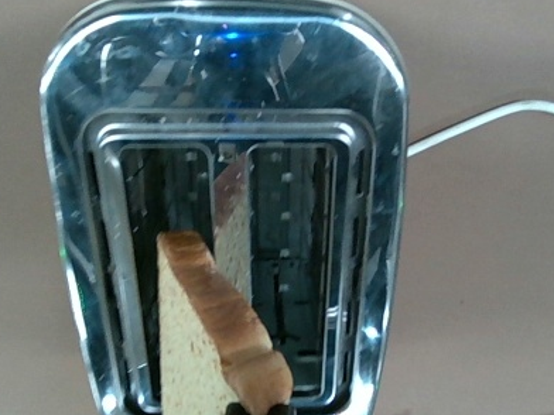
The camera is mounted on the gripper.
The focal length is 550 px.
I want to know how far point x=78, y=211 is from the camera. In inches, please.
Approximately 9.3 inches.

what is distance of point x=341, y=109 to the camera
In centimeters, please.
Around 22.2 centimeters.

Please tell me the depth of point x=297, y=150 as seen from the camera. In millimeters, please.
I'd estimate 261 millimeters.

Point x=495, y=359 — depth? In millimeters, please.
505 millimeters or so.

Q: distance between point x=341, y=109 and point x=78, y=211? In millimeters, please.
Just about 118 millimeters.

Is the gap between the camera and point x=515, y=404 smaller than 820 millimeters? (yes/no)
yes

